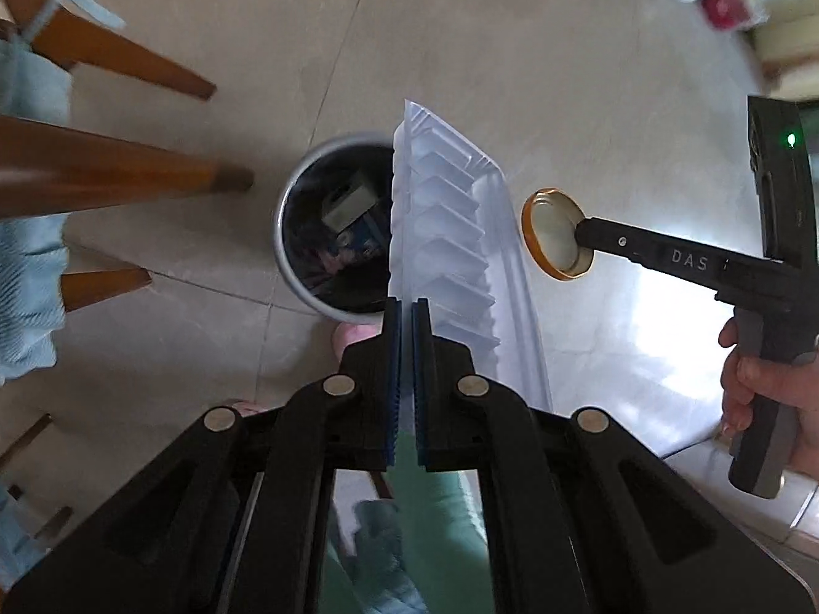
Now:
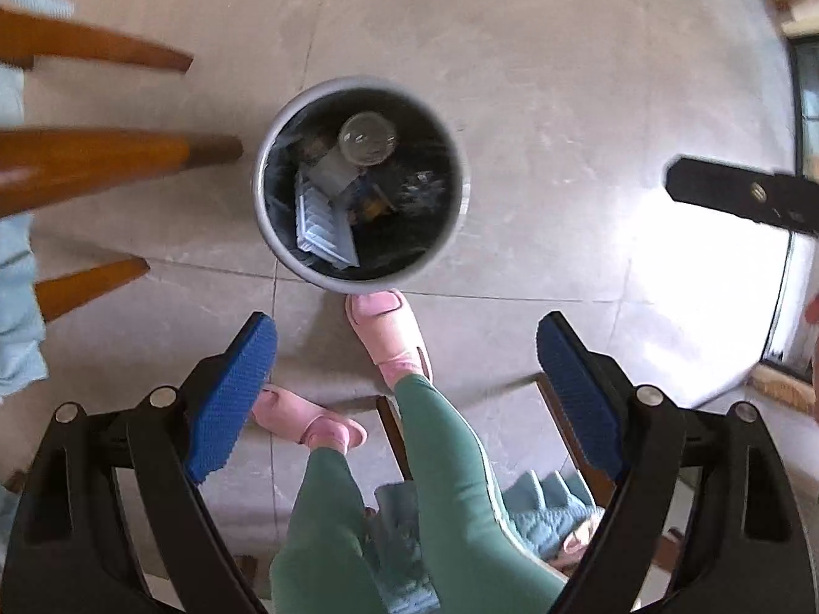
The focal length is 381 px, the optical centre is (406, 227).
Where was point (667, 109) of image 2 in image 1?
[647, 174]
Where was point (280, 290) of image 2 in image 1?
[274, 316]
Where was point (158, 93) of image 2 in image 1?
[178, 116]
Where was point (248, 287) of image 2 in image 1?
[244, 310]
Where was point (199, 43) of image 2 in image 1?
[221, 75]
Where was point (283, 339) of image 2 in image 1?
[270, 364]
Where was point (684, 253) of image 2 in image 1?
[655, 310]
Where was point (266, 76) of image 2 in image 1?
[281, 116]
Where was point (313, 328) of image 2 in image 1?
[301, 355]
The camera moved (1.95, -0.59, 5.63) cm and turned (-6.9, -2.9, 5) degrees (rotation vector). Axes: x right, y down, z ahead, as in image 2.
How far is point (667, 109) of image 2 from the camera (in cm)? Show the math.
Same point in image 1: (647, 174)
Lens distortion: too large to triangulate
Estimated depth ≈ 74.0 cm
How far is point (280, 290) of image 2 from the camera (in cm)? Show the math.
Same point in image 1: (274, 316)
Lens distortion: too large to triangulate
Estimated depth ≈ 59.9 cm
